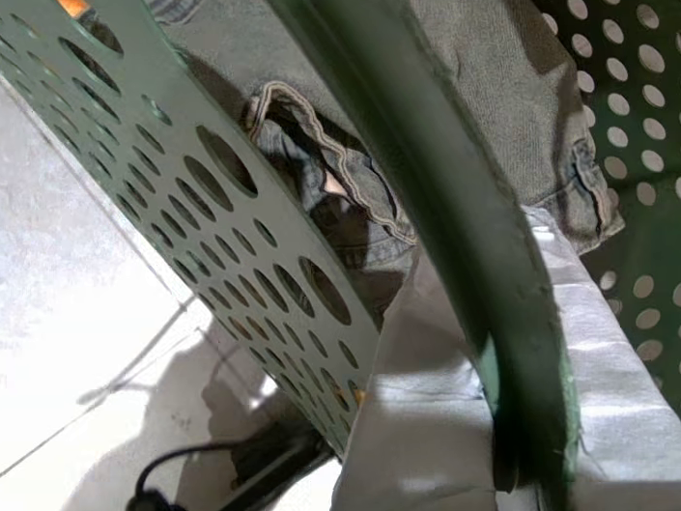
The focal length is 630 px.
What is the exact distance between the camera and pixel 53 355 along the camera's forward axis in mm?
648

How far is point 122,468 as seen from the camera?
0.653m

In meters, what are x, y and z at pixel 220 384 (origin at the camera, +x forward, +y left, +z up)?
(0.673, 0.120, -0.133)

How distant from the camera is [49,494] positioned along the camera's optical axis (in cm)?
64.3

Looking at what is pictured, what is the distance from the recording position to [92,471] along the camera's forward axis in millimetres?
649

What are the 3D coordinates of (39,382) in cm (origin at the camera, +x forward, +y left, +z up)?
(64.5, 28.1, -12.0)

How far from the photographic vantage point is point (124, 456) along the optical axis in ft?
2.147

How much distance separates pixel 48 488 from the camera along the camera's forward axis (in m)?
0.643

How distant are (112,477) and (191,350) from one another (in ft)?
0.458

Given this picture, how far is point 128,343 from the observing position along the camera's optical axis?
66.2 cm

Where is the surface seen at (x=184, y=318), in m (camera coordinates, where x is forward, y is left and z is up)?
(0.677, 0.156, -0.064)

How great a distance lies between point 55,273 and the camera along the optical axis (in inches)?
25.70

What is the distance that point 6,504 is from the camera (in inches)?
25.09

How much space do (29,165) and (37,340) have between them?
0.168m
